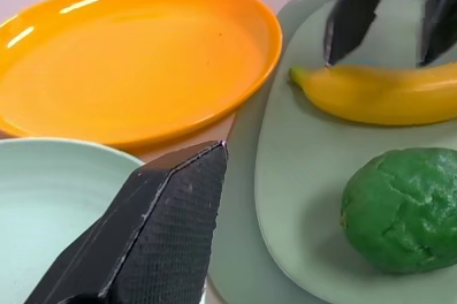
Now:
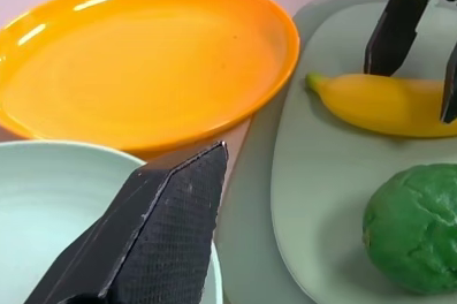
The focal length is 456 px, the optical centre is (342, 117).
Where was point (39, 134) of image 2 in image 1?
[29, 132]
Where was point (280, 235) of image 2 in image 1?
[263, 222]
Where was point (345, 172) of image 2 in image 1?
[327, 160]
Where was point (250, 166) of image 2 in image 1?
[234, 157]
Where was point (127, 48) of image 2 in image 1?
[114, 48]
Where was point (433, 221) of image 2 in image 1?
[405, 201]
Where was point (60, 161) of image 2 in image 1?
[49, 158]
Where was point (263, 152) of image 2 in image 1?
[247, 144]
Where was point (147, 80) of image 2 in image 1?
[135, 78]
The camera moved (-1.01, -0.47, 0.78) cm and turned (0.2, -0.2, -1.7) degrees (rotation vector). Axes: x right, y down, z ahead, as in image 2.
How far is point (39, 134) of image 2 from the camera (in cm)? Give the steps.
Match in image 1: (29, 132)
Lens distortion: too large to triangulate
Estimated depth ≈ 24.6 cm
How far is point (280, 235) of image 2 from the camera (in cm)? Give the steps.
Match in image 1: (263, 222)
Lens distortion: small
Corrected for the turn = (263, 222) rotated by (-0.2, 0.2, 1.7) degrees = (261, 221)
Disparity in x = 261 − 280 = -19 px
Pixels from centre = 261 − 342 = -81 px
Depth = (focal length × move right − pixels from centre × move ahead) ÷ disparity = (456 × (-1.01) − (-81) × 0.78) ÷ (-19) = (-460.56 − (-63.18)) ÷ (-19) = -397.38 ÷ (-19) = 20.9 cm
